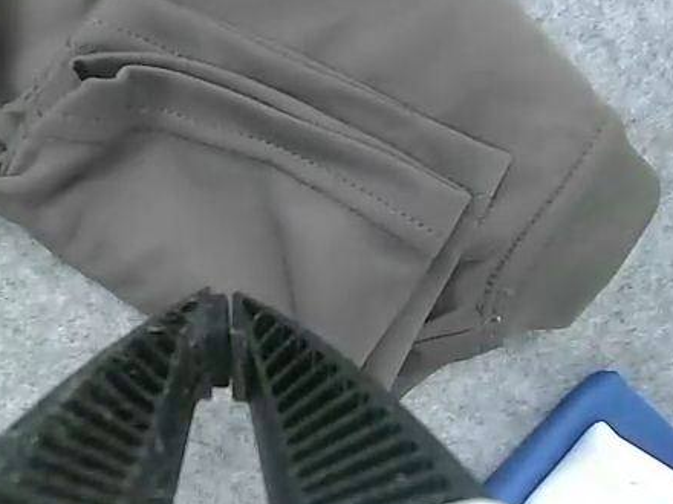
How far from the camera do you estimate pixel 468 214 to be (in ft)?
0.620

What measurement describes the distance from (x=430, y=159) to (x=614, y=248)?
6.3 centimetres

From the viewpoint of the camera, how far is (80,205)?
0.177 m

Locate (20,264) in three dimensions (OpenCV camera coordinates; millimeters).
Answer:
(-88, 4, 188)

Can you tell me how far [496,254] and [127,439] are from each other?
12.9 cm

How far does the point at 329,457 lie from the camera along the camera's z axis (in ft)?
0.304

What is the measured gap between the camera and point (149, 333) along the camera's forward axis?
0.114 meters

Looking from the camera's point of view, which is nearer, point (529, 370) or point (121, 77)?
point (121, 77)

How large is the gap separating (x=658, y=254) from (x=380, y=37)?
11.4 centimetres

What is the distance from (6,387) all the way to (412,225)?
12.6cm

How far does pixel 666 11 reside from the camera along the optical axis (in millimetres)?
201

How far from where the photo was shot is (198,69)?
17.1 cm

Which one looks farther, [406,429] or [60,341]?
[60,341]

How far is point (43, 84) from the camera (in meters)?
0.166

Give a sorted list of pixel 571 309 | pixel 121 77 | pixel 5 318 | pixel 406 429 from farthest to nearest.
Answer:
pixel 571 309 → pixel 5 318 → pixel 121 77 → pixel 406 429

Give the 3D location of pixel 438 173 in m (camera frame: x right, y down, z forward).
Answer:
(0.027, -0.021, 0.186)

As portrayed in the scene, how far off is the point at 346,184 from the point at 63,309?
89 millimetres

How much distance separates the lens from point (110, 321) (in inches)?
7.80

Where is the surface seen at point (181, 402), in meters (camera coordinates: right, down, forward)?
(-0.024, 0.023, 0.108)

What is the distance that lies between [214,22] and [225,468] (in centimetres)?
13.5

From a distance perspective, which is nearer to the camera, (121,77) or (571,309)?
(121,77)

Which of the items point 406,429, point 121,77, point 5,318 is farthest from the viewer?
point 5,318

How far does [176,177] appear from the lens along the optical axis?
0.589ft
